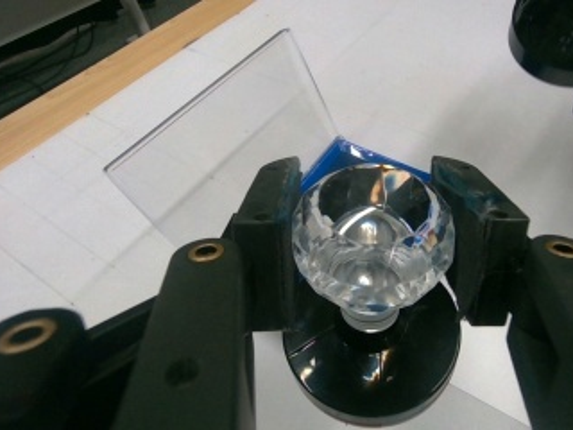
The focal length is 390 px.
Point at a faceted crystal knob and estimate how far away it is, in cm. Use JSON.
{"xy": [373, 224], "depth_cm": 9.1}
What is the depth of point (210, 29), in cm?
44.3
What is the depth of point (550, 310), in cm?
6.8
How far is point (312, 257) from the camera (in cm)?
8.9
